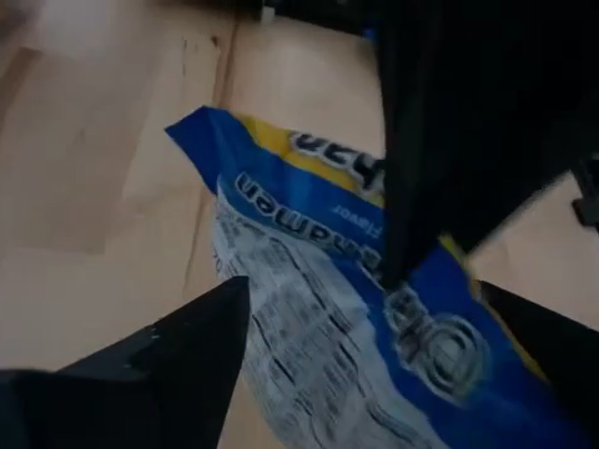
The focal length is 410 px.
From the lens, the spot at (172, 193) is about 262 mm away.
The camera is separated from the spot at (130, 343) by 70 mm.
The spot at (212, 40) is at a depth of 348 mm.
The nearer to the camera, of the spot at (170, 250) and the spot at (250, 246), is the spot at (250, 246).
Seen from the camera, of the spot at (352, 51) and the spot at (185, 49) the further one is the spot at (352, 51).
